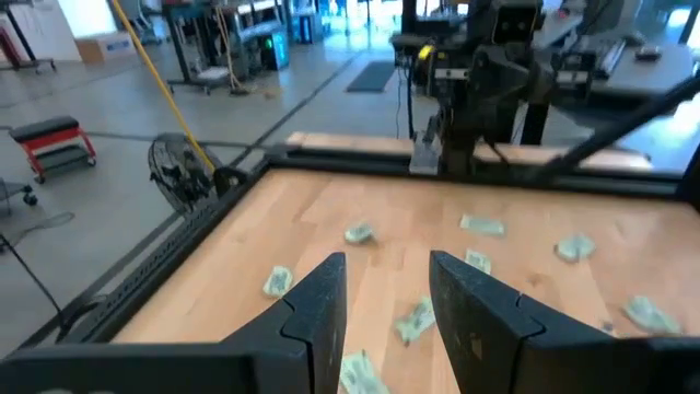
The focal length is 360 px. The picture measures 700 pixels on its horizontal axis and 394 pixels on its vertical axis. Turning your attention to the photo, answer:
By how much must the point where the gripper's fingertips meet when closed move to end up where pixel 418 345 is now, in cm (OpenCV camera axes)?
(5.9, 13.2, 26.1)

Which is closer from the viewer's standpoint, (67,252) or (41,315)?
(41,315)

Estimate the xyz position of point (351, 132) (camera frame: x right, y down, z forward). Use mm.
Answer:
(-8, -586, 3067)

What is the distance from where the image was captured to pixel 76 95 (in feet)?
14.64

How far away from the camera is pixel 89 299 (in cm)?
161.6

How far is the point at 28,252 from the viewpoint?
193.0 cm

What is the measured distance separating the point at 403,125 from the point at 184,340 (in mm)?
2949

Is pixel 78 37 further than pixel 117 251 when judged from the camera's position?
Yes

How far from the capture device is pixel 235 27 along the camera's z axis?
14.978ft

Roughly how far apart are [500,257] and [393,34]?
0.93 m

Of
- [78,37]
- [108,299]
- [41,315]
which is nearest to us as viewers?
[108,299]

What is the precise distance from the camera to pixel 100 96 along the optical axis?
4381mm

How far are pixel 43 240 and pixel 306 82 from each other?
3.19 m

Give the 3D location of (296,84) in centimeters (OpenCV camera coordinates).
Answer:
(-69.2, -144.1, 439.9)

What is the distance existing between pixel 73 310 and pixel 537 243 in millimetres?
1891

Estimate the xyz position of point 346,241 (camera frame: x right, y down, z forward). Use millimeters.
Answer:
(-9, 59, 520)

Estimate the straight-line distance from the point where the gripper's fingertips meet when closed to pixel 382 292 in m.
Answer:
0.34

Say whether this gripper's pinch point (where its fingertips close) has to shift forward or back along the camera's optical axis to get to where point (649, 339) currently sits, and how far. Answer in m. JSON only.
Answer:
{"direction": "back", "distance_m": 0.073}

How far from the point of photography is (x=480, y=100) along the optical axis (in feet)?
1.31

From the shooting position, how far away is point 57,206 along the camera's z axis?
2.32 metres

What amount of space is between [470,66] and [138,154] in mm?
3189

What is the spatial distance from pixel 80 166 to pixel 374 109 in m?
2.57

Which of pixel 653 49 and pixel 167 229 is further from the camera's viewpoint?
pixel 167 229

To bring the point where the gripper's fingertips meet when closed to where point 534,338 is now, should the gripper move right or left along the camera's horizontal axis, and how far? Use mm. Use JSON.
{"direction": "right", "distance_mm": 20}

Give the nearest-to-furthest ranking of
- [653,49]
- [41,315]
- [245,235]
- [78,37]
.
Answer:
[245,235]
[653,49]
[41,315]
[78,37]

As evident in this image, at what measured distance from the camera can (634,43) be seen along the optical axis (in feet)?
3.78

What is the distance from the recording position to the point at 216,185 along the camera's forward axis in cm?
67.4
